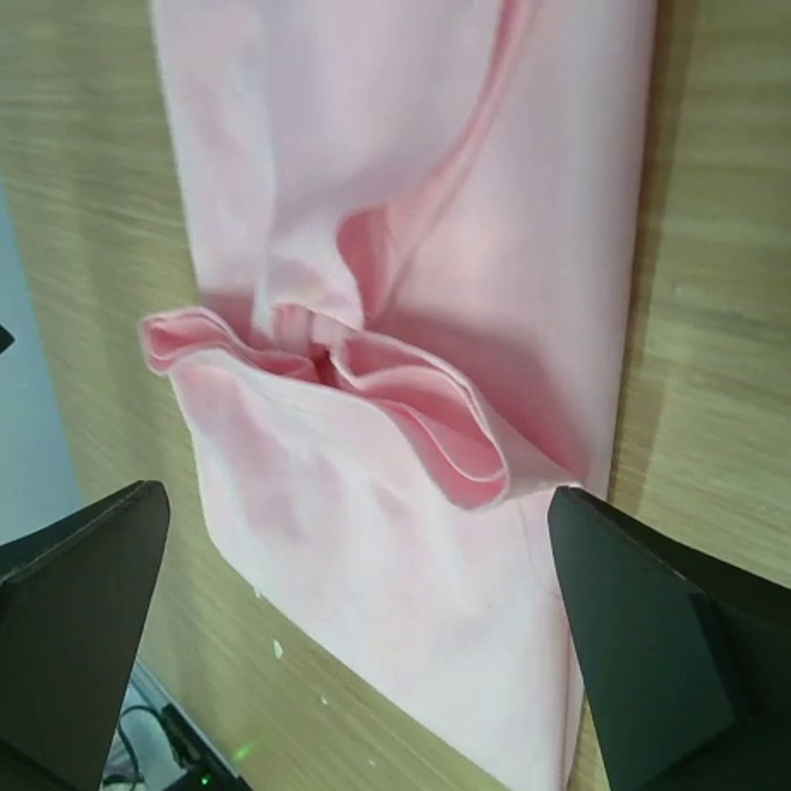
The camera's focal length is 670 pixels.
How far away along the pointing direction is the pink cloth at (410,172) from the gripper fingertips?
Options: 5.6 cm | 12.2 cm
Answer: 12.2 cm
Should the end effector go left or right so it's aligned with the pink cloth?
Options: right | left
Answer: right
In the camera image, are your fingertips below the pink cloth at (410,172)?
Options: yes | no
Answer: yes
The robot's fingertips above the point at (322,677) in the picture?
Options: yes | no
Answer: yes
